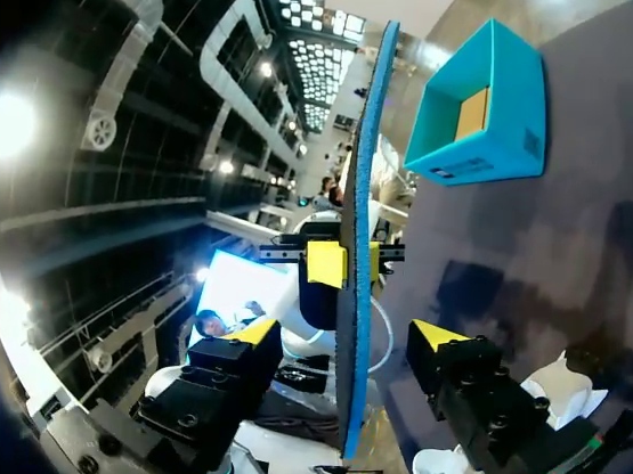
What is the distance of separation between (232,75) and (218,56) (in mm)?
793

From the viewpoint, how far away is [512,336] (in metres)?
0.244

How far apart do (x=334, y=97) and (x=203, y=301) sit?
7.442m

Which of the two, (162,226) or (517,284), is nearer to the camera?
(517,284)

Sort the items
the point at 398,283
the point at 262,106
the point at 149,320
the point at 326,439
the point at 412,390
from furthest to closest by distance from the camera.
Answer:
the point at 262,106
the point at 149,320
the point at 326,439
the point at 398,283
the point at 412,390

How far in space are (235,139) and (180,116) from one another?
7.127 ft

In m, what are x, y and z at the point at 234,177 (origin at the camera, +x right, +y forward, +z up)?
(-2.554, 6.939, 1.811)

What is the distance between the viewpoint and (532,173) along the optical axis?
26.8 cm

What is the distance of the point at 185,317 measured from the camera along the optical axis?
6.026m

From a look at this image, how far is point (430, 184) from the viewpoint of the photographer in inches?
27.99

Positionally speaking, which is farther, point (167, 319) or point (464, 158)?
point (167, 319)

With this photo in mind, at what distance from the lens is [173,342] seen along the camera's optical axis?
563.0 cm

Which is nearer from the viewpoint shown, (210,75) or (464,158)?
(464,158)

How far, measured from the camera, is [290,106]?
7.390 meters

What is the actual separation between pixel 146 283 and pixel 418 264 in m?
6.181

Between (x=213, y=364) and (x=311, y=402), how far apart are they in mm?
2619

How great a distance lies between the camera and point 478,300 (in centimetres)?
35.5

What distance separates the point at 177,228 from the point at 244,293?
4.833 meters

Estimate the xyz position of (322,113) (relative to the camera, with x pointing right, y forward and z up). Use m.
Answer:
(0.100, 7.376, 4.177)

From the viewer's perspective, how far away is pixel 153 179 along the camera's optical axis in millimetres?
4448

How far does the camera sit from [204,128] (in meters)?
5.300

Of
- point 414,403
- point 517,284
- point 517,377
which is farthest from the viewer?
point 414,403

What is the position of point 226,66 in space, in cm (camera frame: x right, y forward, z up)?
(-245.9, 469.7, 428.9)
